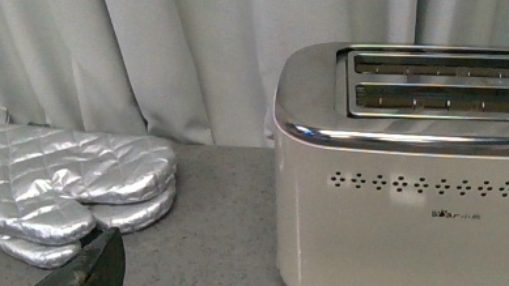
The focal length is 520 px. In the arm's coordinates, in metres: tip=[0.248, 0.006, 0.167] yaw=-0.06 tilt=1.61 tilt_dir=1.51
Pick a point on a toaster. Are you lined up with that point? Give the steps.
Toaster: pixel (456, 184)
Where the gripper would land if lowered vertically: below the picture
Error right in the picture ~ 0.096 m
Error up in the picture ~ 0.196 m
Picture right, in the arm's axes = (cos(yaw), sin(yaw)) = (cos(-0.06), sin(-0.06)) = (0.998, -0.060)
Picture up, in the arm's axes = (-sin(yaw), cos(yaw)) = (0.060, 0.998)
Move = error right * picture right + error up * picture up = 0.096 * (0.998, -0.060) + 0.196 * (0.060, 0.998) = (0.108, 0.190) m
Target = tip + move = (0.248, 0.006) + (0.108, 0.190) = (0.356, 0.196) m
Distance to move = sqrt(0.108**2 + 0.190**2) = 0.219 m
Lined up (within 0.02 m)? 0.219 >= 0.02, so no
